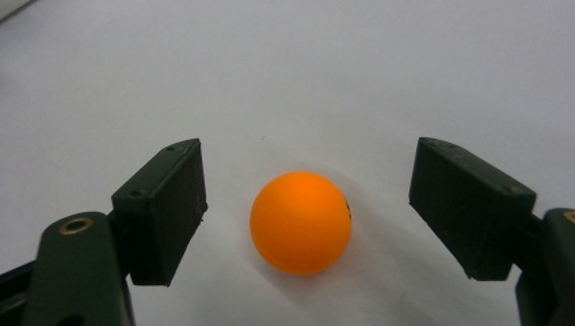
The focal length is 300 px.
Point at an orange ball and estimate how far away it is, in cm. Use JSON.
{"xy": [300, 220], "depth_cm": 10.4}
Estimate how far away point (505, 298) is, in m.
0.11
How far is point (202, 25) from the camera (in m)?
0.23
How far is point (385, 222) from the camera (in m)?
0.13
